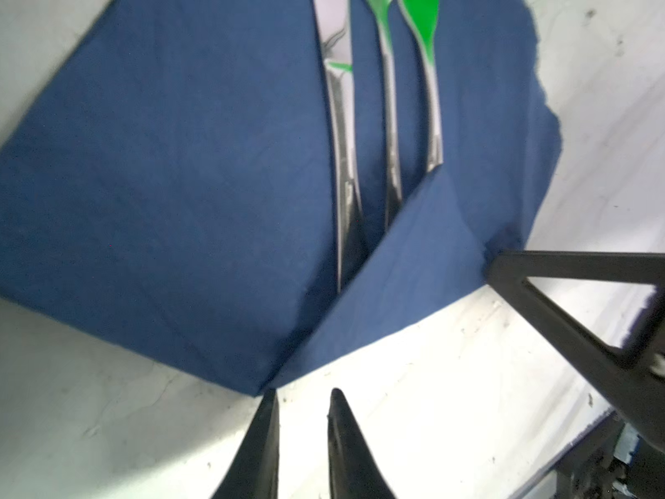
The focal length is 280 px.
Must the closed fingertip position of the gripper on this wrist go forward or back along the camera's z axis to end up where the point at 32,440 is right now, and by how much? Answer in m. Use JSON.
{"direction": "back", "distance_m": 0.020}

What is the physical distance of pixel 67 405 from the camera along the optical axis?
7.8 centimetres

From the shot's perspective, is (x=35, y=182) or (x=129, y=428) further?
(x=129, y=428)

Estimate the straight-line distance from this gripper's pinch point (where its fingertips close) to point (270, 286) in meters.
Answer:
0.040

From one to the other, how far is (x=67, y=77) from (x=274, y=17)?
62mm

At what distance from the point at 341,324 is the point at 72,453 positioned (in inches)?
3.78

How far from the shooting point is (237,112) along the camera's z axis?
0.087m

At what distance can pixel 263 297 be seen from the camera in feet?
0.326

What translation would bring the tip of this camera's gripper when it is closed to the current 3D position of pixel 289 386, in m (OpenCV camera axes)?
(-0.009, 0.003, 0.020)

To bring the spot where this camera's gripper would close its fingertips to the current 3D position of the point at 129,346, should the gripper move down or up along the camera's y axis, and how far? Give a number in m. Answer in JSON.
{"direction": "up", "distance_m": 0.023}

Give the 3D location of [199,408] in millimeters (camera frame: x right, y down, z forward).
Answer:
(-48, 53, 97)

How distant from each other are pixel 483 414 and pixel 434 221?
0.130 metres

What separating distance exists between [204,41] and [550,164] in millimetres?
197

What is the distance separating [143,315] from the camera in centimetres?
7.9

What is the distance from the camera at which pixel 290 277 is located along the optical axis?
10.4 cm

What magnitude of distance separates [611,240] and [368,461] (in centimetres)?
27.9

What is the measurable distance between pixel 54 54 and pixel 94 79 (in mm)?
12

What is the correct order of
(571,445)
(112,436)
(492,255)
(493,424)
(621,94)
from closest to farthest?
(112,436), (492,255), (493,424), (621,94), (571,445)

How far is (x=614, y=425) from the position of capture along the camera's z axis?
281 millimetres

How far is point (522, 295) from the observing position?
0.462 feet

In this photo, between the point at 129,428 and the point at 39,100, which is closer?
the point at 39,100

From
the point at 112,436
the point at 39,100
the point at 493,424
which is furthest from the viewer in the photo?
the point at 493,424

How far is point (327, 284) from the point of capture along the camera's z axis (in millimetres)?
112

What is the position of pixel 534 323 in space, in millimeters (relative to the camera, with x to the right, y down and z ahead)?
(92, 32, 138)

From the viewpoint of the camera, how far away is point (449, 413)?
6.62 inches

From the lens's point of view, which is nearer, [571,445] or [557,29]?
[557,29]

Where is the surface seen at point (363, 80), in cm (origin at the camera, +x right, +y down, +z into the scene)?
(1.1, -6.1, 10.9)
